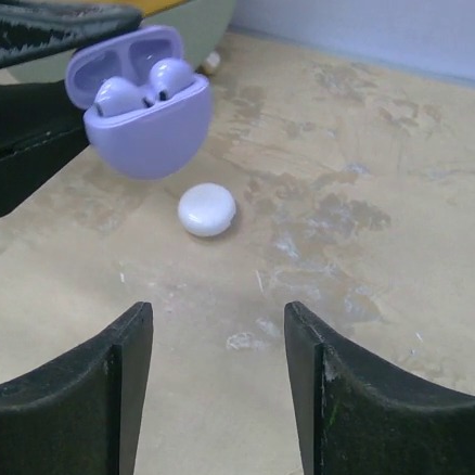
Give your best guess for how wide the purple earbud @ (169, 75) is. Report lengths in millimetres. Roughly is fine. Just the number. 15
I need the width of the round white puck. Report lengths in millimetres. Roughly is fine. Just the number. 46
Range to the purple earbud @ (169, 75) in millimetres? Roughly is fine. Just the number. 150
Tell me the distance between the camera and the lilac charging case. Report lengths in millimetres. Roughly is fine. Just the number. 153
